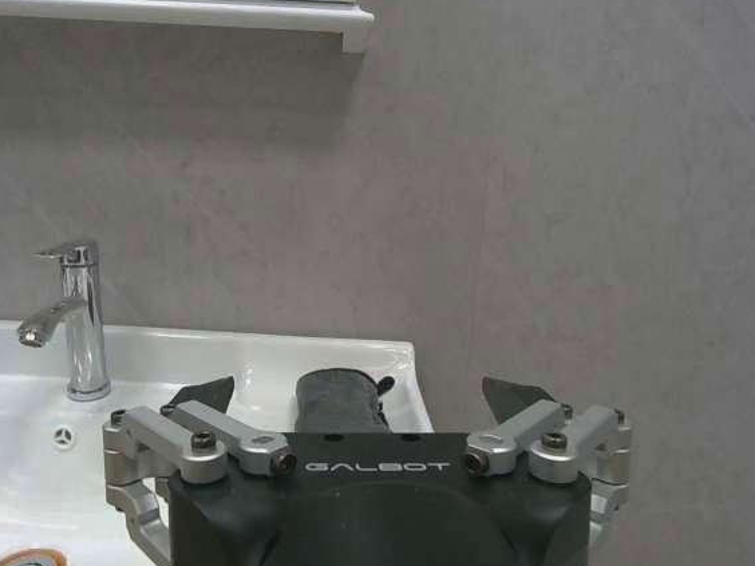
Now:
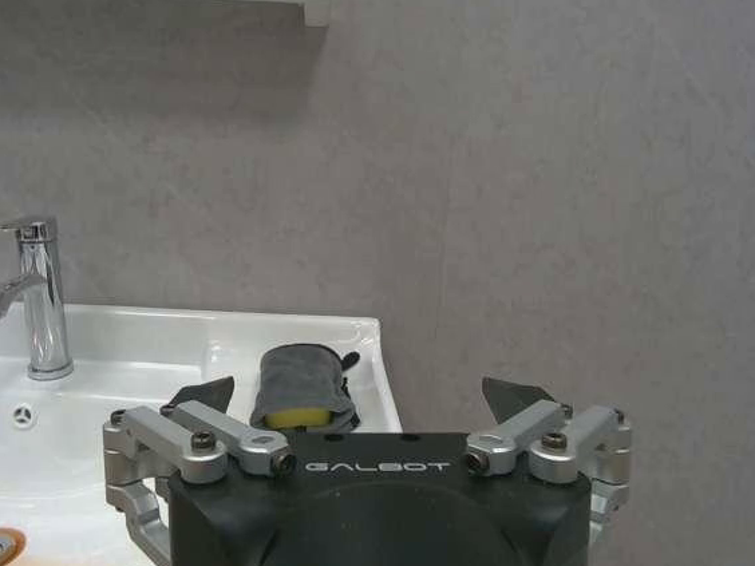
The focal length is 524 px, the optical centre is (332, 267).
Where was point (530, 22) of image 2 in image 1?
[567, 47]
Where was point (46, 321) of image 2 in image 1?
[86, 343]
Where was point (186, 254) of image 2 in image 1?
[222, 277]
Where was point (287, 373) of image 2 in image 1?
[324, 400]
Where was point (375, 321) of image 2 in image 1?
[409, 345]
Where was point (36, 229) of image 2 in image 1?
[79, 253]
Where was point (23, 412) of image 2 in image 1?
[63, 433]
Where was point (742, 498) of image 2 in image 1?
out of view
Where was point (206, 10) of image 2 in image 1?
[245, 38]
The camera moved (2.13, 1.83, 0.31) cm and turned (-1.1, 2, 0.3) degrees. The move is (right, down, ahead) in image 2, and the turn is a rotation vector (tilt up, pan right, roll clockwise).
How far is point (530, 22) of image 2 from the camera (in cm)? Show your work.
Same point in image 1: (567, 47)
Lens distortion: small
With the camera's turn undone = (567, 47) rotated by (1.1, -2, -0.3) degrees = (546, 37)
Shift in x = 546 − 530 = 16 px
Pixels from centre = 546 − 332 = 214 px
Depth = (focal length × move right − pixels from centre × move ahead) / shift = (524 × 2.13 − 214 × 0.31) / 16 = (1116.12 − 66.34) / 16 = 1049.78 / 16 = 65.6 cm
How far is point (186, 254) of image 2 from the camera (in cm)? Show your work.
Same point in image 1: (222, 277)
Lens distortion: small
With the camera's turn undone = (222, 277) rotated by (1.1, -2, -0.3) degrees = (203, 268)
Shift in x = 203 − 186 = 17 px
Pixels from centre = 203 − 332 = -129 px
Depth = (focal length × move right − pixels from centre × move ahead) / shift = (524 × 2.13 − (-129) × 0.31) / 17 = (1116.12 − (-39.99)) / 17 = 1156.11 / 17 = 68.0 cm
